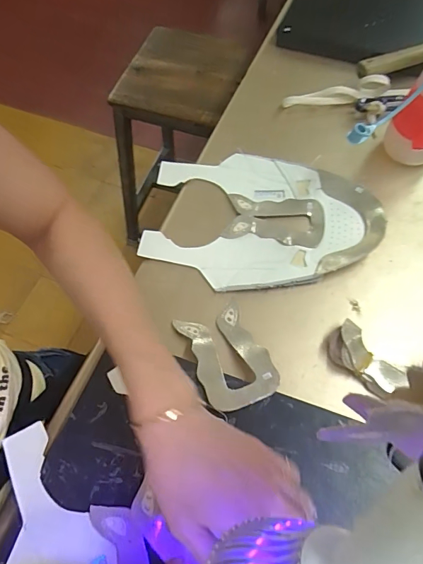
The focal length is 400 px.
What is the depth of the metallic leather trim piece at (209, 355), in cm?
36.9
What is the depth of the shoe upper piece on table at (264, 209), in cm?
44.7
